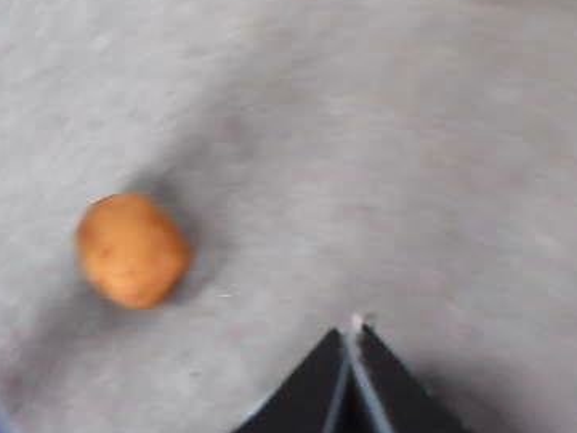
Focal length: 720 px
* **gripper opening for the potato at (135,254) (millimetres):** 73
